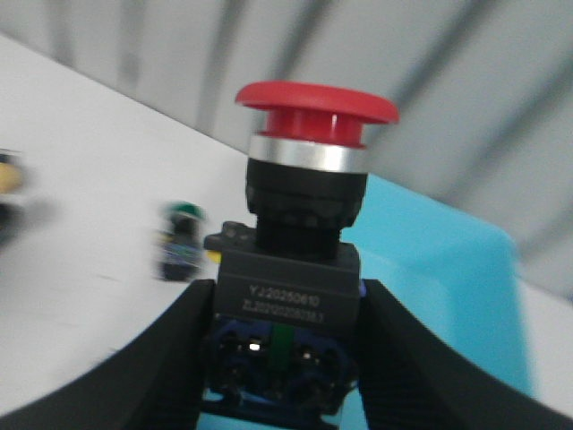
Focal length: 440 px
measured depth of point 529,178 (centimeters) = 46
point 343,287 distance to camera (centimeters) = 9
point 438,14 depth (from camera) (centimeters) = 39
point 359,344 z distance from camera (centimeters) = 8
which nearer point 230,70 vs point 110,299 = point 110,299
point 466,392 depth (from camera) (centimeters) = 7
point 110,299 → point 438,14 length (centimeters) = 38
